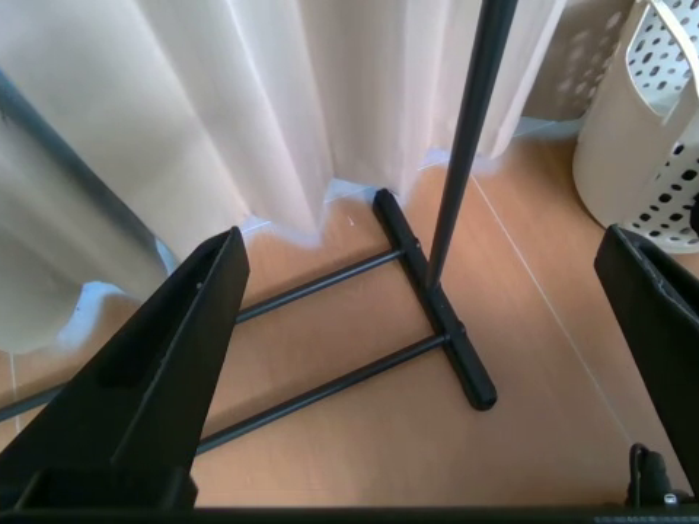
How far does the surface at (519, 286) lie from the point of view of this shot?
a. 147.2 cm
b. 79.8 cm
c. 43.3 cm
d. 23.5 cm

b. 79.8 cm

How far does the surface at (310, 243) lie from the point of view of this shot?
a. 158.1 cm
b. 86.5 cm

b. 86.5 cm

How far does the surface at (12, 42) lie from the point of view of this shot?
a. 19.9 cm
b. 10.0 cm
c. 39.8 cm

c. 39.8 cm

